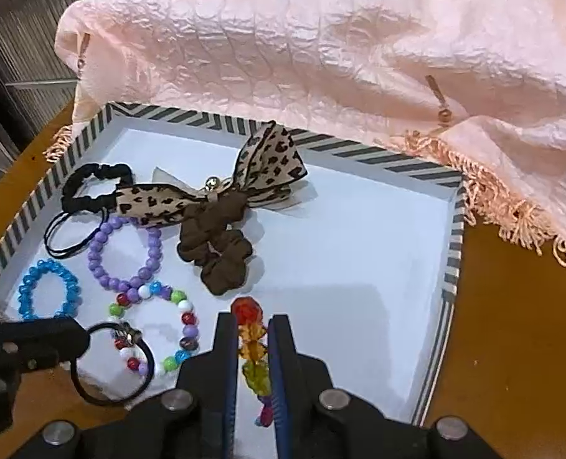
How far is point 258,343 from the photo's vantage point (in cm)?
12.9

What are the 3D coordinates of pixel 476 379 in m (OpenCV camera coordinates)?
(0.129, 0.097, 0.214)

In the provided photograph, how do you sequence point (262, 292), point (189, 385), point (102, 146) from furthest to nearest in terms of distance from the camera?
point (102, 146) → point (262, 292) → point (189, 385)

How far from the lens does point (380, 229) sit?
0.905ft

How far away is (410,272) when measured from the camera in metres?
0.255

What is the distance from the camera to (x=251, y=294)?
0.839ft

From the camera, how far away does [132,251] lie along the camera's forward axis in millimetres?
281

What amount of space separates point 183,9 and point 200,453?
0.344 metres

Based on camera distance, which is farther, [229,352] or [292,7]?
[292,7]

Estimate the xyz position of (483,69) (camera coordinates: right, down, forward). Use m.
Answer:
(0.160, -0.123, 0.250)

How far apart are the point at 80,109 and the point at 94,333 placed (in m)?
0.228

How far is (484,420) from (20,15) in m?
1.191

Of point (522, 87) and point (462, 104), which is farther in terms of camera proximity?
point (462, 104)

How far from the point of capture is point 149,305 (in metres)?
0.255

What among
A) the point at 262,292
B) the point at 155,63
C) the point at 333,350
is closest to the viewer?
the point at 333,350

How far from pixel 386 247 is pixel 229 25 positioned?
8.77 inches

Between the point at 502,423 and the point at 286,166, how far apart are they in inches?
9.30

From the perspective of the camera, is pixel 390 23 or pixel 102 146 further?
pixel 102 146

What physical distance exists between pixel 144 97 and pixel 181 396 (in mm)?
364

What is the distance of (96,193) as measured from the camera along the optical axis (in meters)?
0.317

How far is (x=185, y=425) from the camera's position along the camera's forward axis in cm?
7.1

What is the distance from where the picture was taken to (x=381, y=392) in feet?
0.699

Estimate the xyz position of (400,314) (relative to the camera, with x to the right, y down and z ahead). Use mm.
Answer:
(78, 56, 240)
